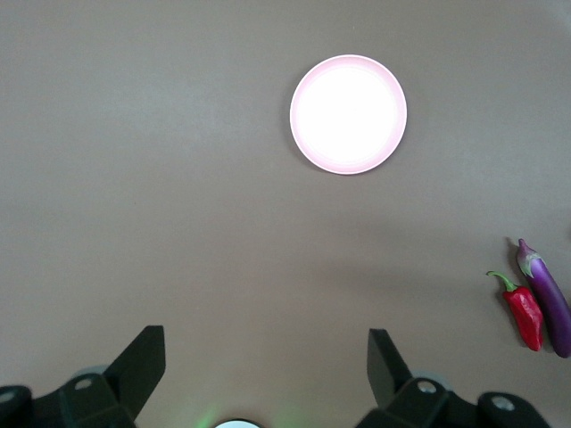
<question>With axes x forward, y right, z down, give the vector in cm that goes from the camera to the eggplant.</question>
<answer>61.6, 47.1, 14.5</answer>
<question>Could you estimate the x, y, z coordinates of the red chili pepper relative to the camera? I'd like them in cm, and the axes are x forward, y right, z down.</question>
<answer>61.9, 42.6, 16.2</answer>
